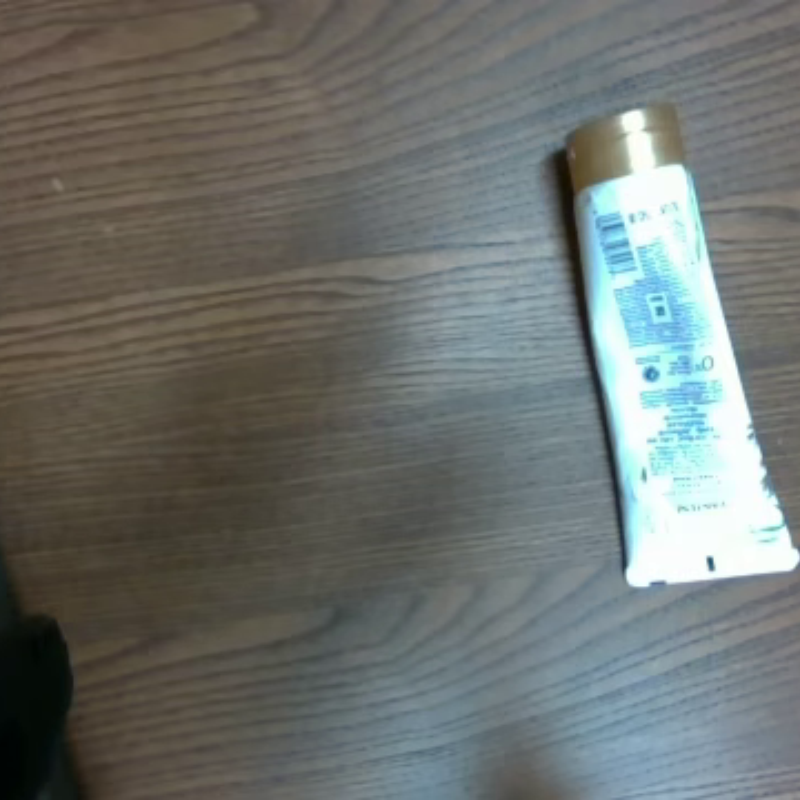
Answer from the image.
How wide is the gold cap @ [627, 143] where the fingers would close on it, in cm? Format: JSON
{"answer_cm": 2.4}
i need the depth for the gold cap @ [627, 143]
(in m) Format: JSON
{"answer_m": 0.293}
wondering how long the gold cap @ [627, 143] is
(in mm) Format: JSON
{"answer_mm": 46}
